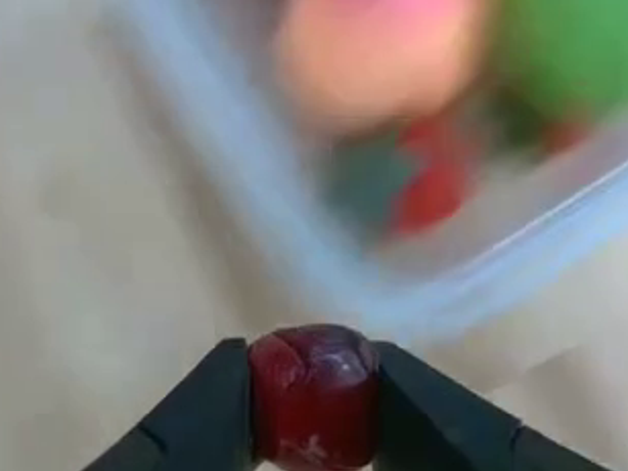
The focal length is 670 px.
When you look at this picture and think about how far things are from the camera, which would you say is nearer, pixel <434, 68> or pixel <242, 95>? pixel <434, 68>
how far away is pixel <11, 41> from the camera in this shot around 19.9 cm
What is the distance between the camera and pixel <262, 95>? around 20.4 cm
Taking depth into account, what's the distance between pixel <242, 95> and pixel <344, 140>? around 3.8 cm
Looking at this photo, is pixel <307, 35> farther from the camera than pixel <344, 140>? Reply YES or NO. NO
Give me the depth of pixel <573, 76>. around 16.5 cm
